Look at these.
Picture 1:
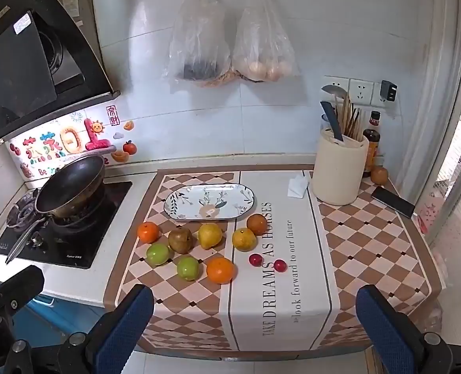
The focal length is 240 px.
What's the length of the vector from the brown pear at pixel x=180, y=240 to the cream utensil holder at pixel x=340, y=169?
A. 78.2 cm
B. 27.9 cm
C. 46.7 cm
C.
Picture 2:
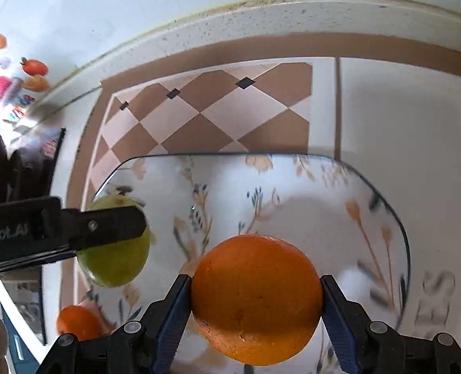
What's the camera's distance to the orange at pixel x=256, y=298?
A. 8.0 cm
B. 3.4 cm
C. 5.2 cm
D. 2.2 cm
A.
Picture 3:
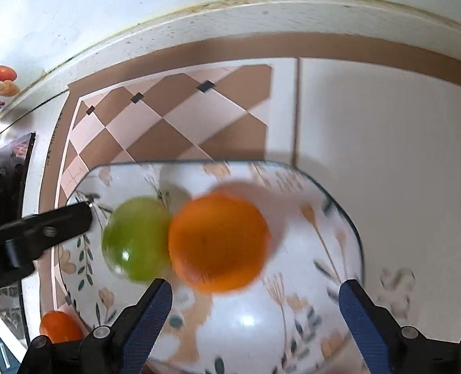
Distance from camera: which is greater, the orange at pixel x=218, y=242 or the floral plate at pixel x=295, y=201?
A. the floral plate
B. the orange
A.
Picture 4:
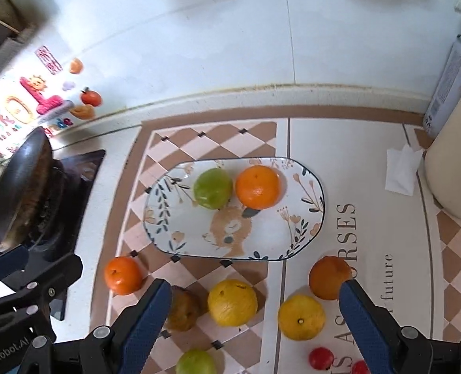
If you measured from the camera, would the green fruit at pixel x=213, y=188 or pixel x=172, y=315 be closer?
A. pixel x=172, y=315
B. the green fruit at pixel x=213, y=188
A.
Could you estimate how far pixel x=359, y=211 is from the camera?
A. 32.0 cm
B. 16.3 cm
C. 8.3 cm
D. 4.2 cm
A.
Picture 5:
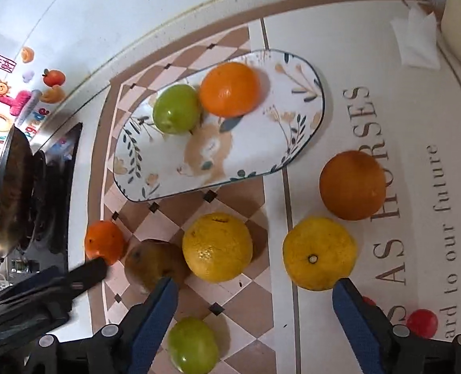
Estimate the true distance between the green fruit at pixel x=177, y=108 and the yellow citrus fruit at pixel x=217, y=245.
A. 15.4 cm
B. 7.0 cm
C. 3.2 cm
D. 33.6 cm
A.
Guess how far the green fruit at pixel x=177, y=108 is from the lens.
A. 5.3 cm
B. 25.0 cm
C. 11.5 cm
B.
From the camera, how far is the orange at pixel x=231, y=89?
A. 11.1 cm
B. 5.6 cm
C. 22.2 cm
C.
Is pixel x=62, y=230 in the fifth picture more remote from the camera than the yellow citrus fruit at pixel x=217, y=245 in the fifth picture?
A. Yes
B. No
A.
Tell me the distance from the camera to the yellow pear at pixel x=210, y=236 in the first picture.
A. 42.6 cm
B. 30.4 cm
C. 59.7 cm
C.
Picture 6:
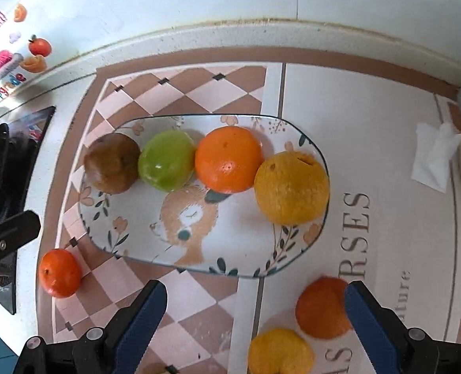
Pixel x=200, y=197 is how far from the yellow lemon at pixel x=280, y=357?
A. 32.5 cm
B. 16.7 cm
B.
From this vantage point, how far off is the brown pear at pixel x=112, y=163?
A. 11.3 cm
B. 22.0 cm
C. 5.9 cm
B.
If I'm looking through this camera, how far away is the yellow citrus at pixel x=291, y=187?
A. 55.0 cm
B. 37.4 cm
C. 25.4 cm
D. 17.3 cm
D.
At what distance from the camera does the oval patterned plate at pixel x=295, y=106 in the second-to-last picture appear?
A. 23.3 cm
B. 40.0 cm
A.
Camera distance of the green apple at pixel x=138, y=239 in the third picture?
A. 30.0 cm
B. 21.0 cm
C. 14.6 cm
C.
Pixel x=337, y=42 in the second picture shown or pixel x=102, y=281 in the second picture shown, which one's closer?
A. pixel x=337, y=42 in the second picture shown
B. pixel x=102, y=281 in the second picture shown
B.
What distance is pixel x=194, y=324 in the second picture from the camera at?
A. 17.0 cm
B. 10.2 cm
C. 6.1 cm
A.
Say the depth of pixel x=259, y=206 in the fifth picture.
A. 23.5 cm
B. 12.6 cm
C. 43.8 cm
A.
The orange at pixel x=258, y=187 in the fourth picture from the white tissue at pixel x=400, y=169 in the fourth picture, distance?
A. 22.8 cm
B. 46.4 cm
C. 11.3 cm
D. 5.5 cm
A.
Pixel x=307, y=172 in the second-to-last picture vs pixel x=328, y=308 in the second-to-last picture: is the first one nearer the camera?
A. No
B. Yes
A.
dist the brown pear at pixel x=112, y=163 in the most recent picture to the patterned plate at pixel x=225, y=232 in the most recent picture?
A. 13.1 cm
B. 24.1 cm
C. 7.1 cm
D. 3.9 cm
A.
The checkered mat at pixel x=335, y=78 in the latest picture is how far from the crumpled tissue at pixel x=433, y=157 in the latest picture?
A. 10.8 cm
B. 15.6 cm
B.
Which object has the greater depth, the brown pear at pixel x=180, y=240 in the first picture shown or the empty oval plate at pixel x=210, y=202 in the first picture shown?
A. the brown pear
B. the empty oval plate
B.
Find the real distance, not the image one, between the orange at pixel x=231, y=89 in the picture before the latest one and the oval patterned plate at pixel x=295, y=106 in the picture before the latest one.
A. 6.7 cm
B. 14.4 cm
A.
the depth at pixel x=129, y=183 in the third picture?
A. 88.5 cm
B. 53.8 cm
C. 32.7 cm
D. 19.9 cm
D.
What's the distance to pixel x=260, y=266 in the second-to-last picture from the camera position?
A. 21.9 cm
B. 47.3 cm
A.
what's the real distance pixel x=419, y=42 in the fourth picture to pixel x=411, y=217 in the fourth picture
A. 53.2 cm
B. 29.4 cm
B.
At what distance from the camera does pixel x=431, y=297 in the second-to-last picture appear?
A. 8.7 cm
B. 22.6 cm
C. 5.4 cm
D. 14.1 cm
D.
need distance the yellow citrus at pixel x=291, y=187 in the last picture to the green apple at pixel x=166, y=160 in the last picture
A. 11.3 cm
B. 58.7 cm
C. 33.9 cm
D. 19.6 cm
A.
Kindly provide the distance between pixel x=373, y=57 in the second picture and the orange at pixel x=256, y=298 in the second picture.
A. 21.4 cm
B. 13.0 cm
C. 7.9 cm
A.
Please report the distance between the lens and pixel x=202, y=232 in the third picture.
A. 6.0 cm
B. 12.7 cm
B.
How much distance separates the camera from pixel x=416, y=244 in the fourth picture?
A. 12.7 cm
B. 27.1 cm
B.
